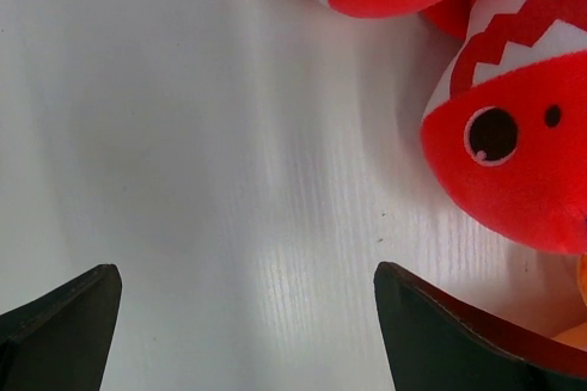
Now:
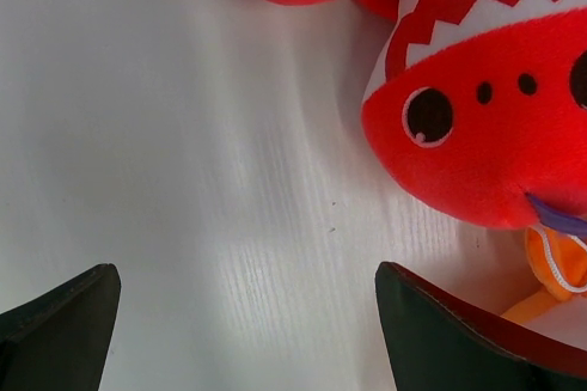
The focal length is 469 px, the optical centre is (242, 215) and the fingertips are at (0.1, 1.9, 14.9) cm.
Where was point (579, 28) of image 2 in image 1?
out of view
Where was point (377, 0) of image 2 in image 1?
[446, 19]
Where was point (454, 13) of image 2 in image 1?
[528, 36]
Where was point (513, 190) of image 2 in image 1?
[573, 215]
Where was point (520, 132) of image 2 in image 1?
out of view
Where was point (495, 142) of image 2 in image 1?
[559, 166]
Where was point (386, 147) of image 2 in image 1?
[444, 163]
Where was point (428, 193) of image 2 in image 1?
[483, 211]
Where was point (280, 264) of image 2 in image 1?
[324, 269]
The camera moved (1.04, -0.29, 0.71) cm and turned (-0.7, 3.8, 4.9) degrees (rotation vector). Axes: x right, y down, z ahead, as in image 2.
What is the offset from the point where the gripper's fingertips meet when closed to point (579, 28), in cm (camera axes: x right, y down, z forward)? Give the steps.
Same point in image 1: out of view, so can't triangulate
Estimated depth ~ 15.1 cm
Right of the camera ~ 11.0 cm
Down from the camera ~ -6.1 cm
Offset = (right, down, depth) - fingertips = (11.0, -6.1, 15.1) - (0.1, 1.9, 14.9) = (10.9, -8.0, 0.2) cm
Between the fingers? no
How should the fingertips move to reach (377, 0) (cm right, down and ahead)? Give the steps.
Same point in image 1: (446, 19)
Lens distortion: small
Corrected for the turn = (446, 19) rotated by (0.7, -3.8, -4.9) degrees = (394, 2)
Shift in x = 394 - 377 = 17 px
Pixels from centre = 394 - 242 = 152 px
Depth = (focal length * move right - pixels from centre * move ahead) / shift = (469 * 1.04 - 152 * 0.71) / 17 = (487.76 - 107.92) / 17 = 379.84 / 17 = 22.3 cm
Right of the camera = (x - centre x) * depth / focal length = (377 - 242) * 22.3 / 469 = 6.4 cm
Down from the camera = (y - centre y) * depth / focal length = (0 - 215) * 22.3 / 469 = -10.2 cm
Offset = (right, down, depth) - fingertips = (6.4, -10.2, 22.3) - (0.1, 1.9, 14.9) = (6.3, -12.1, 7.4) cm
Between the fingers? no
